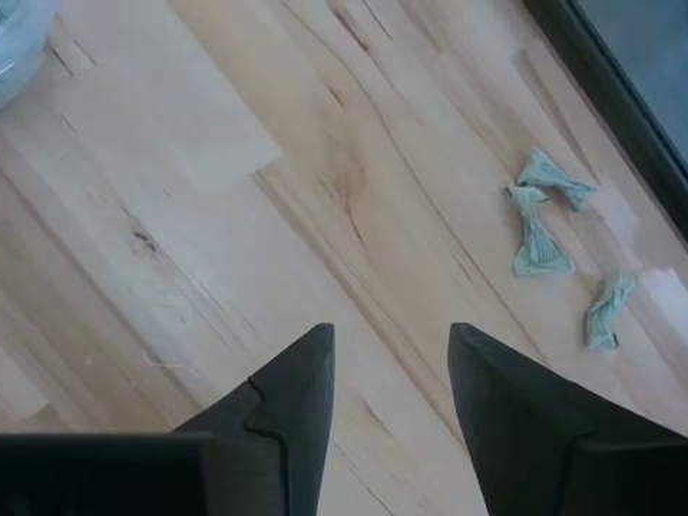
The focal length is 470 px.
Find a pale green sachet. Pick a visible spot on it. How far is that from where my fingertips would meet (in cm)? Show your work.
Where the fingertips would meet: at (394, 339), depth ≈ 10.9 cm
Pale green sachet: at (542, 258), depth ≈ 26.1 cm
Ahead = object depth − fingertip depth = 26.1 − 10.9 = 15.2 cm
Right of the fingertips ≈ 9.9 cm
Down from the fingertips ≈ -2.0 cm
Distance = √(ahead² + right² + down²) = √(15.2² + 9.9² + (-2.0)²) = 18.2 cm
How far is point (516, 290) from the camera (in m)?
0.256
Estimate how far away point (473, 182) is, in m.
0.261
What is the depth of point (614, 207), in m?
0.311
